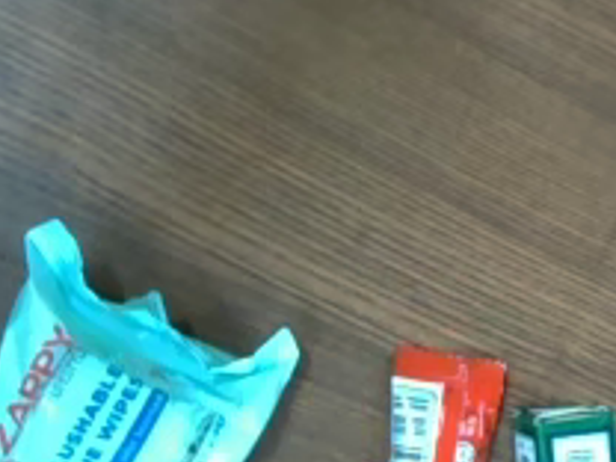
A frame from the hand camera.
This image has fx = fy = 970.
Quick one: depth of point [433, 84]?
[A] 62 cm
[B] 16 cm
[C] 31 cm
[C] 31 cm
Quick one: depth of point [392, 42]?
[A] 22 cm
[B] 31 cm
[B] 31 cm
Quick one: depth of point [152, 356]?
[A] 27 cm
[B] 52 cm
[A] 27 cm
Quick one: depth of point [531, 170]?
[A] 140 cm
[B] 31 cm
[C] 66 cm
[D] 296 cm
[B] 31 cm
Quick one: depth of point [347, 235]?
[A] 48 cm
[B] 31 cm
[B] 31 cm
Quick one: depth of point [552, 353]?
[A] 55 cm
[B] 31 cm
[B] 31 cm
